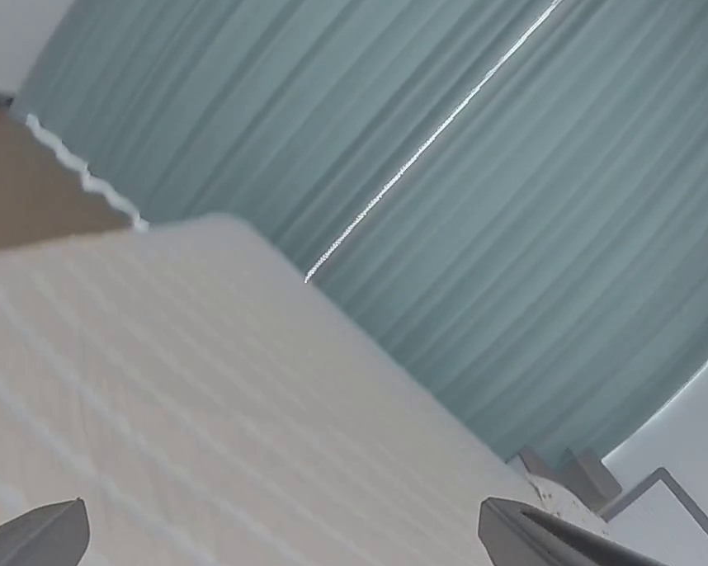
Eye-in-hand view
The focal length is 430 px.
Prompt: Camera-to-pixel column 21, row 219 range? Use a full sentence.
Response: The range from the camera to pixel column 21, row 219 is 113 cm.

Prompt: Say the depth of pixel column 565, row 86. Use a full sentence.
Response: In this image, the depth of pixel column 565, row 86 is roughly 155 cm.

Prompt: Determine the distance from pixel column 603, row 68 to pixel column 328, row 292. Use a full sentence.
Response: distance from pixel column 603, row 68 to pixel column 328, row 292 is roughly 146 cm

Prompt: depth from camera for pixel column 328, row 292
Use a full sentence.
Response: Along the camera's viewing axis, pixel column 328, row 292 is 177 cm out.

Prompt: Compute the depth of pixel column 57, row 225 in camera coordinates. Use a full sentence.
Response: In this image, the depth of pixel column 57, row 225 is roughly 127 cm.

